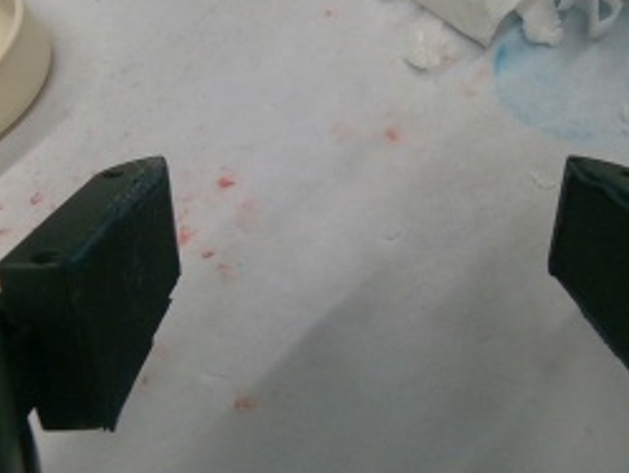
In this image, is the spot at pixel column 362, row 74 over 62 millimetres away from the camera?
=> yes
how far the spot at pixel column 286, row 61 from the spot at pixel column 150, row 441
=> Around 11.0 centimetres, point to point.
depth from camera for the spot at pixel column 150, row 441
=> 12.1 centimetres or so.
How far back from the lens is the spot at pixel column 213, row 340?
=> Roughly 12.8 centimetres from the viewpoint.
